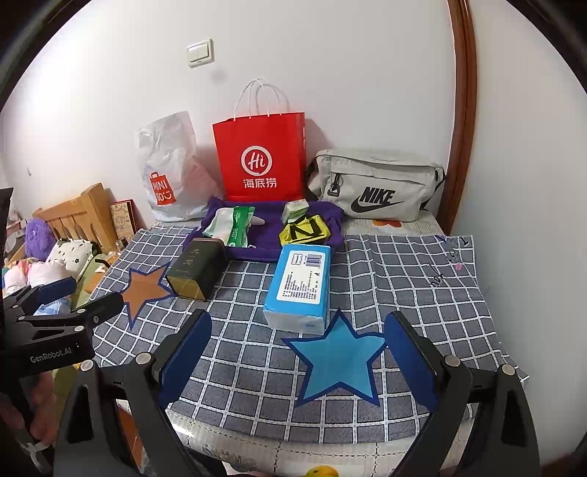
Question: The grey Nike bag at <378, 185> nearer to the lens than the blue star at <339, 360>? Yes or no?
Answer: No

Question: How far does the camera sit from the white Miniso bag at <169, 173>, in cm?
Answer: About 51.0 cm

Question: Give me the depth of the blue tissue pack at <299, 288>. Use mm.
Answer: About 343 mm

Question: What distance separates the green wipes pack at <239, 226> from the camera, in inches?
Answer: About 20.6 in

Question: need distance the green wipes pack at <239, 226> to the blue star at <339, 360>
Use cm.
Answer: About 37.1 cm

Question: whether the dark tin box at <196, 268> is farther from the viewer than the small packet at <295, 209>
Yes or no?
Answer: No

